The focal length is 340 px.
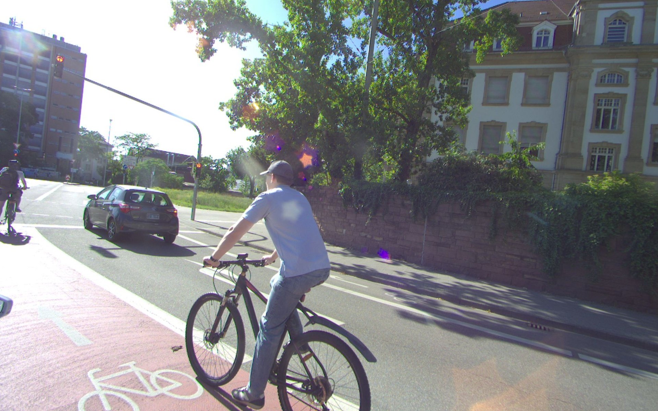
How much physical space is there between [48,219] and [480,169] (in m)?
14.8

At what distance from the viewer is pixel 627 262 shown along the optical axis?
26.1ft

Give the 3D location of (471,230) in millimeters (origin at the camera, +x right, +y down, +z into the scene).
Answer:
(4235, 721, 10028)

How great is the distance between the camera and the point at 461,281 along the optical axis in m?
9.24

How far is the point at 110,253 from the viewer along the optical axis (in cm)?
766

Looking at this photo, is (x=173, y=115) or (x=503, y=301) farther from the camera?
(x=173, y=115)

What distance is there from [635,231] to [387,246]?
6714 mm

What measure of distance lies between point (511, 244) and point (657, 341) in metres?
3.88

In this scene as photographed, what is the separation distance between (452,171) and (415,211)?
172cm

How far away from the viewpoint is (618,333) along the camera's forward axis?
19.8 feet

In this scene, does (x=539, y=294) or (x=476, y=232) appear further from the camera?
(x=476, y=232)

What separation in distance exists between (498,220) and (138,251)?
9683 mm

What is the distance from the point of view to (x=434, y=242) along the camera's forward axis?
10924mm

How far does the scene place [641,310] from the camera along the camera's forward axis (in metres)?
7.82

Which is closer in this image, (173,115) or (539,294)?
(539,294)

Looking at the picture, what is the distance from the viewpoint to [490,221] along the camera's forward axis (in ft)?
32.4

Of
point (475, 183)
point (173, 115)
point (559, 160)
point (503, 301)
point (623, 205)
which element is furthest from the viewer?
point (559, 160)

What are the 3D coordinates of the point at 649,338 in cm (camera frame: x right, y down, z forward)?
(574, 228, 596)

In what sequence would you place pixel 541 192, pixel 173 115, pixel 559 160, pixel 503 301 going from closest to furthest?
pixel 503 301
pixel 541 192
pixel 173 115
pixel 559 160

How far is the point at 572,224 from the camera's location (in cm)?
853

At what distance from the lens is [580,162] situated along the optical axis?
84.9 feet

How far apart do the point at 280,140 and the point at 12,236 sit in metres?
11.3

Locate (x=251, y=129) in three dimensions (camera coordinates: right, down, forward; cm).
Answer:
(-400, -379, 1779)
